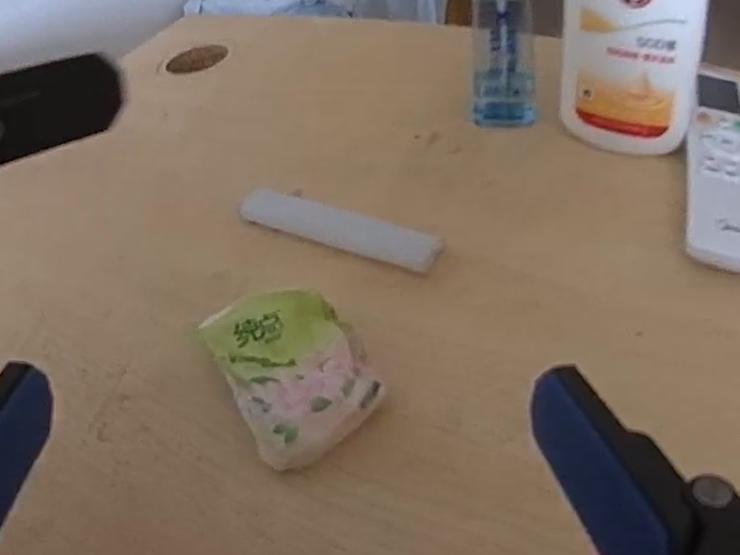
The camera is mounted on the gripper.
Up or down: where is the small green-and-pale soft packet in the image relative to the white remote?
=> Down
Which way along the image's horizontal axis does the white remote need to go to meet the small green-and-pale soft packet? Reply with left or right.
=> Left
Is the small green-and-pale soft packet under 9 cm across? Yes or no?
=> Yes
